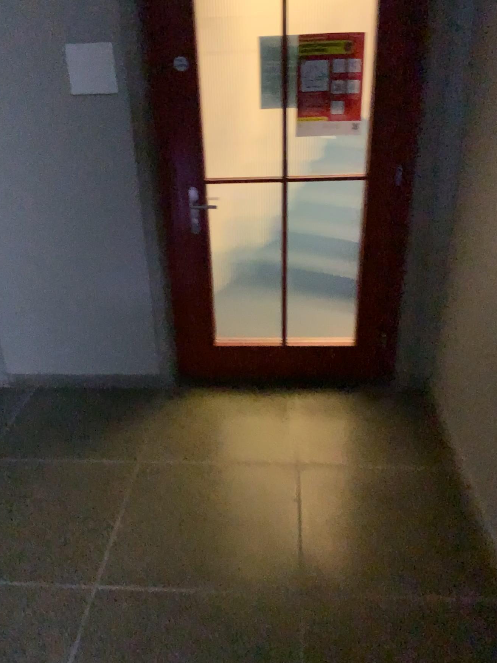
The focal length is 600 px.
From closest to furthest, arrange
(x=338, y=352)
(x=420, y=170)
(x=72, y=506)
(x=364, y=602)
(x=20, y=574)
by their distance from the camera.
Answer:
1. (x=364, y=602)
2. (x=20, y=574)
3. (x=72, y=506)
4. (x=420, y=170)
5. (x=338, y=352)

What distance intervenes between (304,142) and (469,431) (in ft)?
4.77

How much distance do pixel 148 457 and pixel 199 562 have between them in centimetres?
67

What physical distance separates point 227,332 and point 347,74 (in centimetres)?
169

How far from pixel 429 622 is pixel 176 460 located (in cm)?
124

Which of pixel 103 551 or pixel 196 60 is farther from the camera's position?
pixel 196 60

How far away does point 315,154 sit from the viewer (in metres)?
2.81

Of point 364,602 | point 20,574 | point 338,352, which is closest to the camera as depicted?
point 364,602

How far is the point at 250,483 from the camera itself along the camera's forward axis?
102 inches

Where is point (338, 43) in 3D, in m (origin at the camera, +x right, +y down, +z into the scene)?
(0.38, -1.22, 2.56)

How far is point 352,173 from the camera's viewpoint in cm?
284

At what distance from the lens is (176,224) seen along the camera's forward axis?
2977mm

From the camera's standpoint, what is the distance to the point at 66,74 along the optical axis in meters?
2.62

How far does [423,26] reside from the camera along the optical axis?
2515 mm

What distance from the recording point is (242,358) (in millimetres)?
3295

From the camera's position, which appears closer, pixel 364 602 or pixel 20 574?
pixel 364 602

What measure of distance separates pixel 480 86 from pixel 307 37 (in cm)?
77

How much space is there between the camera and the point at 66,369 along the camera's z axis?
3327 millimetres

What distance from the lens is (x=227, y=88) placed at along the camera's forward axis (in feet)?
12.6

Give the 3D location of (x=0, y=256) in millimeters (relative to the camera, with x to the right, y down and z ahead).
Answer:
(-1252, -380, 3034)

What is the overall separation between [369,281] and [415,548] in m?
1.32

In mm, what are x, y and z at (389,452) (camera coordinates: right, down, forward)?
(639, 546, 2758)
